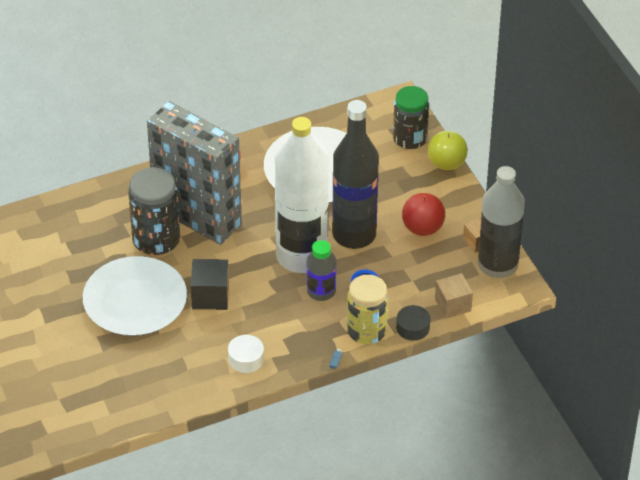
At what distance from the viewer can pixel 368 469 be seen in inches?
177.00

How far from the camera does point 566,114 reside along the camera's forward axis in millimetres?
4108

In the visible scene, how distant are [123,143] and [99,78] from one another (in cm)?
21.3

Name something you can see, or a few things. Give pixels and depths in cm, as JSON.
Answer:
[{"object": "jar", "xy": [367, 309], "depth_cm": 377.4}, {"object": "cube", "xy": [210, 284], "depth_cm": 385.1}]

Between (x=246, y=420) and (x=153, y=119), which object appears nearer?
(x=153, y=119)

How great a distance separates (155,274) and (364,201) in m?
0.371

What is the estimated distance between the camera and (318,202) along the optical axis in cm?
383.3

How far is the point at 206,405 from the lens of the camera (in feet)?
12.325

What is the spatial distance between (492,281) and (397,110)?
36.5cm

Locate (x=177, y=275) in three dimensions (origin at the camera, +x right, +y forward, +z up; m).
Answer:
(-0.238, 3.917, -0.059)

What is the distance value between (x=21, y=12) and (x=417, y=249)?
1.705 m

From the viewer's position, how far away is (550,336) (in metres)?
4.509

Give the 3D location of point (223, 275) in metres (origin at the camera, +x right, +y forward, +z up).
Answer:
(-0.159, 3.864, -0.058)

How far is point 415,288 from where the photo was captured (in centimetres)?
392.5

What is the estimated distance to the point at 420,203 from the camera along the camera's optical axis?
13.002ft

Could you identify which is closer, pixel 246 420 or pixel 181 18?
pixel 246 420

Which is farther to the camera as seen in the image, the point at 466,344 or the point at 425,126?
the point at 466,344

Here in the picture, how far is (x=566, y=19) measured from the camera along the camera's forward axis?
398.4 cm
